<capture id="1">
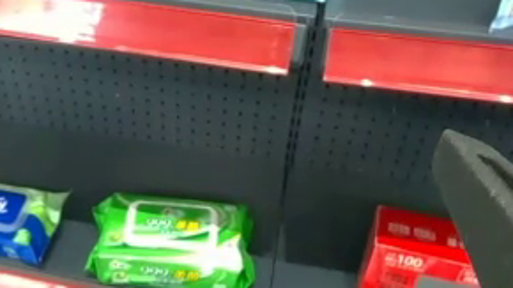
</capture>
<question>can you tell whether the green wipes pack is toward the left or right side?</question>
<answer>Left</answer>
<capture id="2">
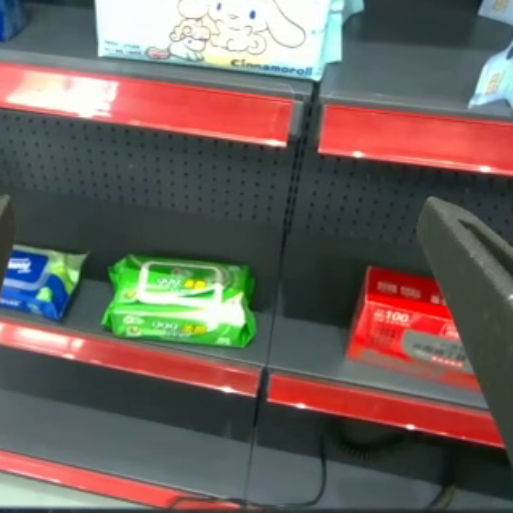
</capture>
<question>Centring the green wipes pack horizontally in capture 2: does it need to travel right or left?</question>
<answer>Right</answer>
